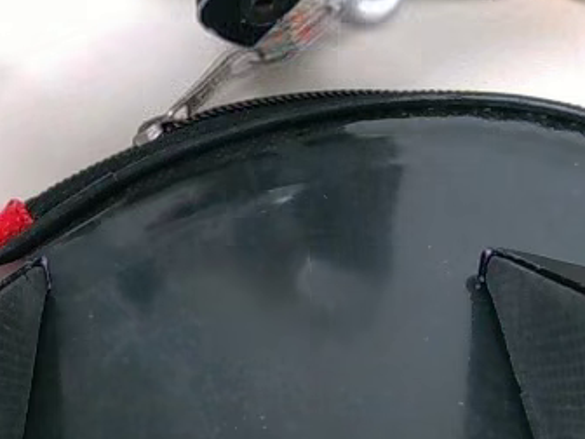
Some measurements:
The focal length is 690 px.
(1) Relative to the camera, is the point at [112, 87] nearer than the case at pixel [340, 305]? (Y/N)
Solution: N
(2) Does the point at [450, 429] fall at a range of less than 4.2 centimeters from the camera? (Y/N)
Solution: N
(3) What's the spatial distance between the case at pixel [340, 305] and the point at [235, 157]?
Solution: 3.1 centimeters
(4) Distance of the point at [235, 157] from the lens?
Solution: 11.8 centimeters
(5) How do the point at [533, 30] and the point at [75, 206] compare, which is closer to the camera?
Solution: the point at [75, 206]
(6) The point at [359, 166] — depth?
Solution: 12.2 centimeters
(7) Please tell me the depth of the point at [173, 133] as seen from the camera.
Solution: 11.7 centimeters
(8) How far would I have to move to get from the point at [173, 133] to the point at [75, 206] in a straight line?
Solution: 2.2 centimeters
